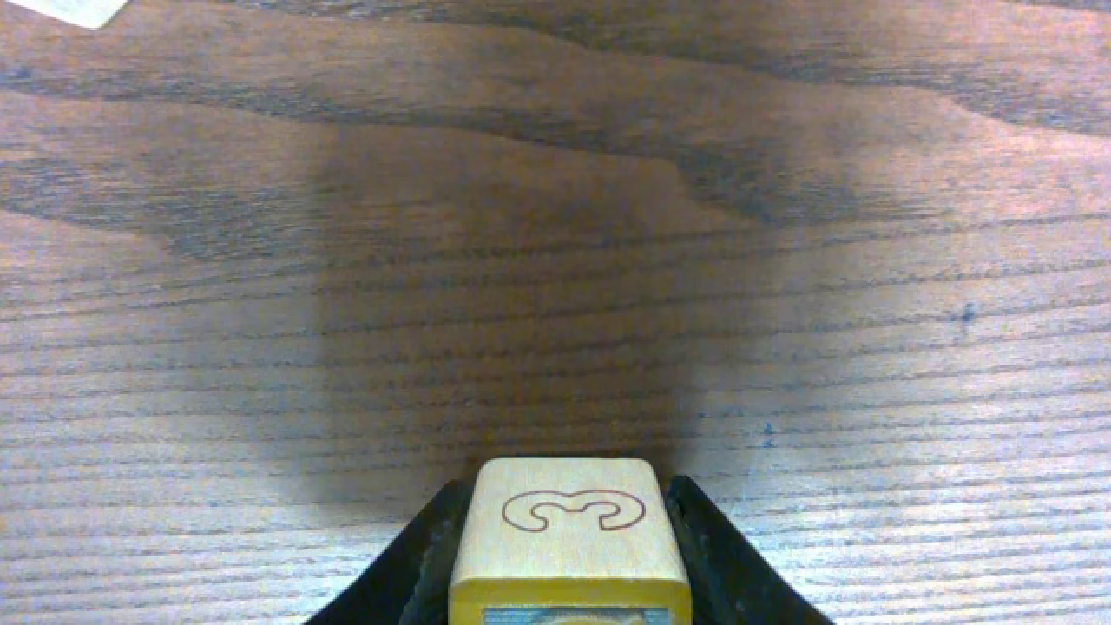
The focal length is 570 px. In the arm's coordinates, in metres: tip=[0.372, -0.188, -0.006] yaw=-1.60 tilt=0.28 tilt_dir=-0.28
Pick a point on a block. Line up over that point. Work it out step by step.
Block: at (568, 561)
Spot straight below the gripper: (553, 513)
Gap right in the image ≈ 0.000 m
Gap up in the image ≈ 0.007 m (measured parallel to the ground, though from here the point appears below the landing spot)
Image right, in the arm's axes = (cos(yaw), sin(yaw)) = (cos(-1.60), sin(-1.60)) = (-0.029, -1.000)
Image up, in the arm's axes = (-sin(yaw), cos(yaw)) = (1.000, -0.029)
Move = gap right × image right + gap up × image up = 0.000 × (-0.029, -1.000) + 0.007 × (1.000, -0.029) = (0.007, 0.000) m
New position = tip + move = (0.372, -0.188) + (0.007, 0.000) = (0.379, -0.188) m
Length of the move = √(0.007² + 0.000²) = 0.007 m
Lined up to begin with (within 0.02 m)? 0.007 < 0.02, so yes
